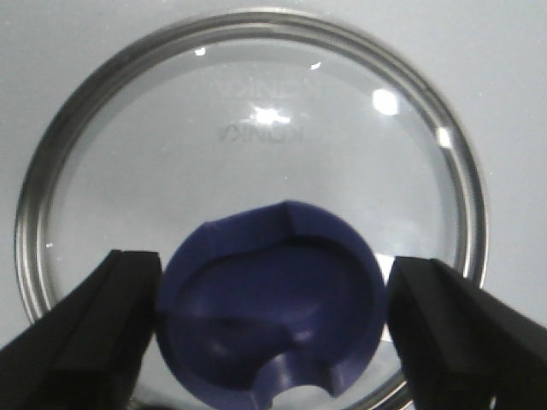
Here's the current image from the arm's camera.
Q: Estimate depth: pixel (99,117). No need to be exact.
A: 155 mm
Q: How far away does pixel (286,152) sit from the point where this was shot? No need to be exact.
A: 162 mm
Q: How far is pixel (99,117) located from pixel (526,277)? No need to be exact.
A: 182 mm
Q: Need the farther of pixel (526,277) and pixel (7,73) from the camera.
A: pixel (526,277)
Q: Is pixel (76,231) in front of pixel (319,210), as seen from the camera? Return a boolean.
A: false
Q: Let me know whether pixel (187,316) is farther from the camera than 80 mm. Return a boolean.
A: true
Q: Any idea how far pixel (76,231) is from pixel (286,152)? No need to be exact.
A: 86 mm
